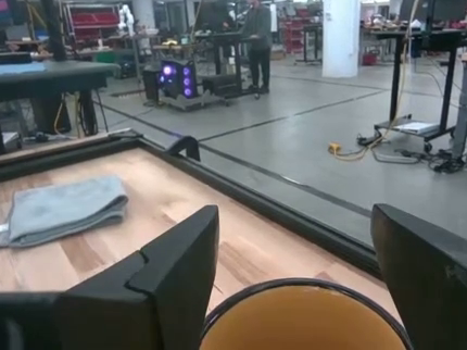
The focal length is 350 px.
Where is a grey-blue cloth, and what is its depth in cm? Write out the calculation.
Location: (57, 210)
Endpoints: (7, 222), (127, 198)
Apparent size = √((127 − 7)² + (222 − 198)²) = 122 px
True size ≈ 15.7 cm
Distance from the camera = focal length × true size / apparent size = 350 × 15.7 / 122 = 45.0 cm
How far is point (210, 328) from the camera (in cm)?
19.0
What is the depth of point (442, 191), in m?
2.346
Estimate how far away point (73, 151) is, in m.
0.716
